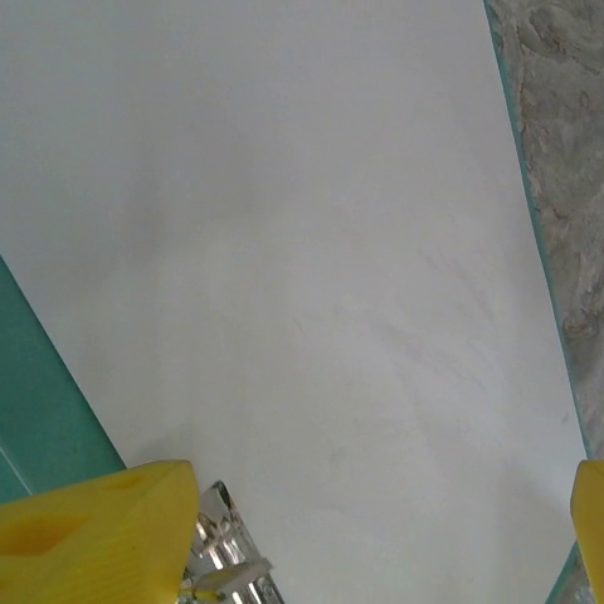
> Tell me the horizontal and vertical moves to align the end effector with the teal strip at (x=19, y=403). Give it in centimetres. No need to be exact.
8 centimetres to the left; 1 centimetre up
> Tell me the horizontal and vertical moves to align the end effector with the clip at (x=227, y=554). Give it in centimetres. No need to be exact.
4 centimetres to the left; 4 centimetres down
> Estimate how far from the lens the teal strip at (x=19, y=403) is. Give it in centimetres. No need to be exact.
About 10 centimetres
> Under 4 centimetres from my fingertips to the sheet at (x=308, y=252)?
Nope
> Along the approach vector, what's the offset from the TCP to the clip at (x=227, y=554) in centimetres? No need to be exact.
About 2 centimetres
